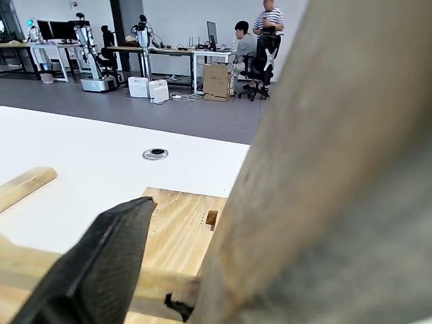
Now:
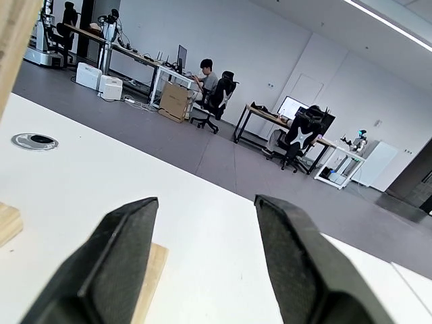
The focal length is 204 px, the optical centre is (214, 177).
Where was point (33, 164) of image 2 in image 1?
[164, 168]
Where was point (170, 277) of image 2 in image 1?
hidden
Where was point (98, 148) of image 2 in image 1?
[192, 147]
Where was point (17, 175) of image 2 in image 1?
[160, 178]
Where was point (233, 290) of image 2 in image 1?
hidden
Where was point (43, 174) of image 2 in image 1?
[173, 173]
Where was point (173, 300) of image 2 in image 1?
hidden
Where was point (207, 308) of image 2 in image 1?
hidden
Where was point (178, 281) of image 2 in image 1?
hidden
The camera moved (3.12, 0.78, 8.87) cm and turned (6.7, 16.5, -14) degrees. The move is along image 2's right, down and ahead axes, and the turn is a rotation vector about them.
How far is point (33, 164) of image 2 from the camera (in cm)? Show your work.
Match in image 1: (164, 168)
Lens distortion: small
Without the rotation = (164, 168) rotated by (-6.7, -16.5, 14) degrees = (97, 171)
Shift in x = 97 - 33 = 64 px
Pixels from centre = 97 - 214 = -117 px
Depth = (focal length * move right - pixels from centre * move ahead) / shift = (204 * 3.12 - (-117) * 8.87) / 64 = (636.48 - (-1037.79)) / 64 = 1674.27 / 64 = 26.2 cm
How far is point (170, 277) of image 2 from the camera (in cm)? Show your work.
Match in image 1: hidden, so can't triangulate
Depth ≈ 20.4 cm
